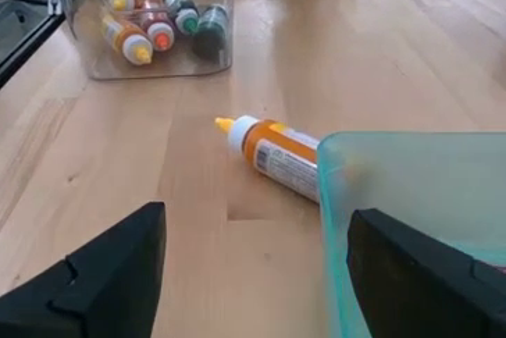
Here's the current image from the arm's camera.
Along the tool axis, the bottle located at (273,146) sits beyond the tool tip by eighteen centimetres.
